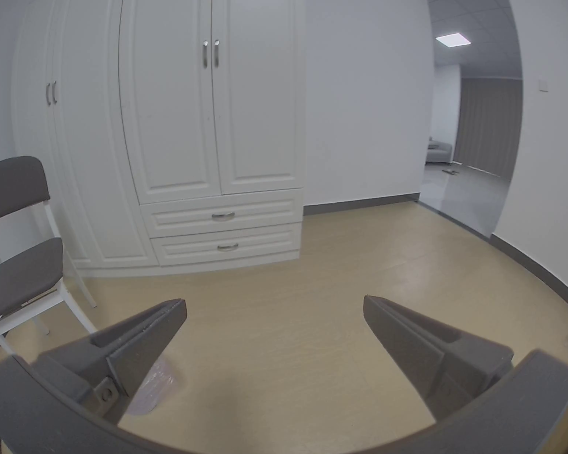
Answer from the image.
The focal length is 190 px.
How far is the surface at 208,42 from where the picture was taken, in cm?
49.5 centimeters.

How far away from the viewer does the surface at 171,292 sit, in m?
I'd estimate 0.875 meters.

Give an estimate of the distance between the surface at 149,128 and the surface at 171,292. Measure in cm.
My estimate is 79.5 centimeters.

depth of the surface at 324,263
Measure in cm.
Approximately 112.2 centimeters.

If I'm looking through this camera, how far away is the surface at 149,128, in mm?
The depth is 600 millimeters.

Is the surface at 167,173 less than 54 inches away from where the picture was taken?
yes

